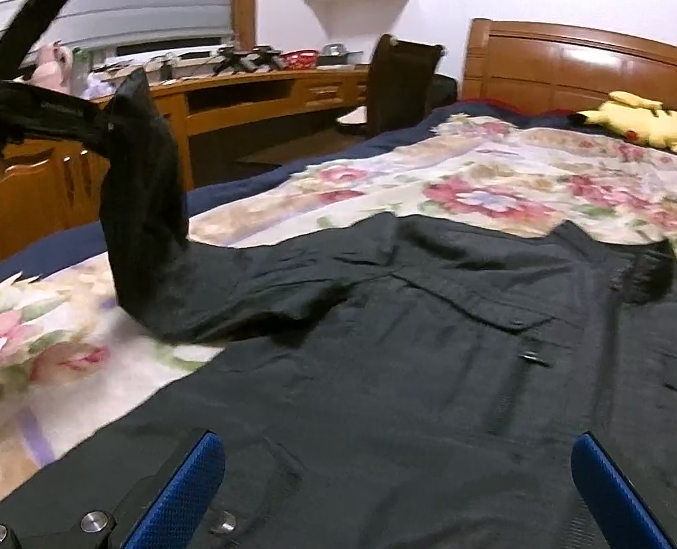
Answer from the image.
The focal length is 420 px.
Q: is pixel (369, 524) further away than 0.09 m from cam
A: yes
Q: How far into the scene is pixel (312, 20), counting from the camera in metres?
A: 2.07
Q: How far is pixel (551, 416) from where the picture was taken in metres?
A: 0.22
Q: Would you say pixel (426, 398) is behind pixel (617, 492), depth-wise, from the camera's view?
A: yes
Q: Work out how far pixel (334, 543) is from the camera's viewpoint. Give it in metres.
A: 0.16
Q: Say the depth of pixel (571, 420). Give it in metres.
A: 0.22
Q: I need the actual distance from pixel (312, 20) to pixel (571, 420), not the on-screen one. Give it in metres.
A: 2.41
